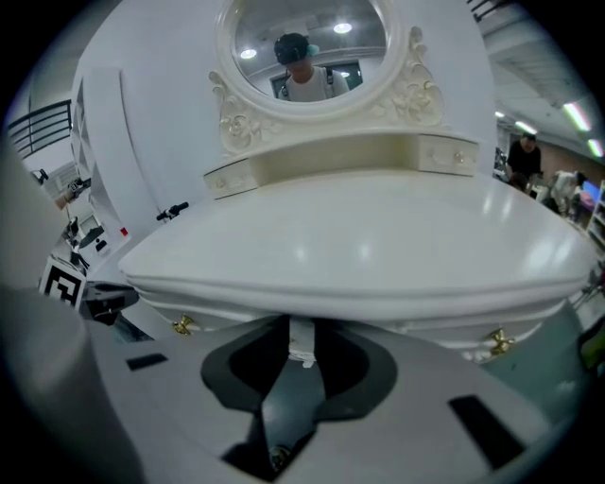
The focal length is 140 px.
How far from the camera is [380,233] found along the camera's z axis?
102mm

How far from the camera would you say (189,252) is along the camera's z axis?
0.129 metres

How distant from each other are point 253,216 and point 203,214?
169 millimetres

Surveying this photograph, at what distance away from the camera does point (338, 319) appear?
0.258 feet

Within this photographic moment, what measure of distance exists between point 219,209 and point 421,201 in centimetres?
30.7

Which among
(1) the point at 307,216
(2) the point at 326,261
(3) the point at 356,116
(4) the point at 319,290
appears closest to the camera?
(4) the point at 319,290

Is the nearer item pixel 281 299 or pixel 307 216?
pixel 281 299

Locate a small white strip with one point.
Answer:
(300, 340)

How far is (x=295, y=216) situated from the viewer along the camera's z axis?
14.0 cm

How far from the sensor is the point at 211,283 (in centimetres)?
8.4

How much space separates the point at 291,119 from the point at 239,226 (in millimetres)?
348

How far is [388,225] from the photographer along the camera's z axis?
107mm

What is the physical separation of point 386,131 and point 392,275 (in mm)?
294

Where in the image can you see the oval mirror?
(308, 46)

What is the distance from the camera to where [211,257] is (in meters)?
0.116

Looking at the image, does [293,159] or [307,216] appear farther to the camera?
[293,159]

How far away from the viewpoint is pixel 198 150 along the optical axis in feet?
1.336

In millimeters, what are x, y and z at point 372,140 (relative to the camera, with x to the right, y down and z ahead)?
(159, -244, 271)

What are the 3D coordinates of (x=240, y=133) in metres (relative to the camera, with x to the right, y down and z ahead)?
(-0.191, -0.329, 0.339)
